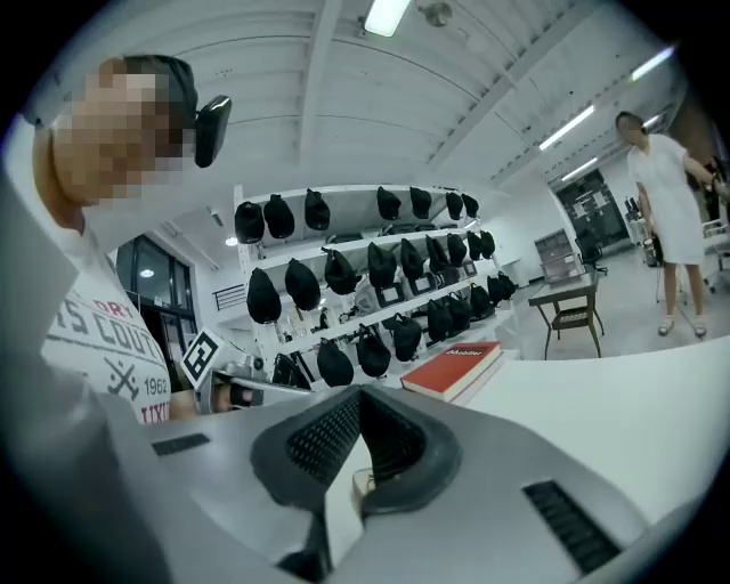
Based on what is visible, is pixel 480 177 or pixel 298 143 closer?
pixel 298 143

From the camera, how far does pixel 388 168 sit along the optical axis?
2071mm

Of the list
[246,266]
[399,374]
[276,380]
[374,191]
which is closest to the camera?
[276,380]

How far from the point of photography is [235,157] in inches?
46.21

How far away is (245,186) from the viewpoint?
1515 mm

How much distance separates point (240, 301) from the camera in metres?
5.458

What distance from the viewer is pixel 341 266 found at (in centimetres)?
81.1

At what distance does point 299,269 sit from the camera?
722 millimetres

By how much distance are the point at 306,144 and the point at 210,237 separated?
16.945 ft

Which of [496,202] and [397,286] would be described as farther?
[496,202]

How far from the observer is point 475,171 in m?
2.554

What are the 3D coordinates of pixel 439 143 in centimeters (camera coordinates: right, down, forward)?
(102.9, -212.7, 181.0)

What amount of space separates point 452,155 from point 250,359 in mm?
3326

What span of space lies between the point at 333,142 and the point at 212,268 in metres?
6.729

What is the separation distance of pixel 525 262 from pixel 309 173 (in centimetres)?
505.2

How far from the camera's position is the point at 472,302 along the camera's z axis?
1.128 meters

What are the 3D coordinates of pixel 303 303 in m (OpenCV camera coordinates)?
(-0.283, 0.035, 0.767)

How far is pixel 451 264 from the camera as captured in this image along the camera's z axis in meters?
1.238

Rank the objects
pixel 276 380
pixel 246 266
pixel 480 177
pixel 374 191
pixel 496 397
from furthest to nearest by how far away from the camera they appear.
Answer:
pixel 480 177, pixel 374 191, pixel 246 266, pixel 276 380, pixel 496 397

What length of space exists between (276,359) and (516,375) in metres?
0.841

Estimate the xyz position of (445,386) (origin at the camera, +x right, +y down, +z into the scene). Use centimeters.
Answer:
(16.9, 19.0, 32.2)

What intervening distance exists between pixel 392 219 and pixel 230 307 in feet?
21.739

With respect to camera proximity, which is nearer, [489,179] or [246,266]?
[246,266]
